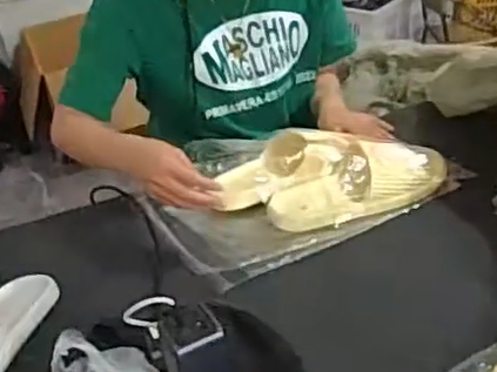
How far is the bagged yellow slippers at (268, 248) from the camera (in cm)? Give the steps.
Endpoints: (179, 258), (438, 151)
True span ≈ 38.2 cm
Span in pixels = sqrt((438 - 179)^2 + (258 - 151)^2) = 280 px
Focal length ≈ 740 px
Distance from the camera = focal length * true span / span in pixels = 740 * 38.2 / 280 = 101.0 cm
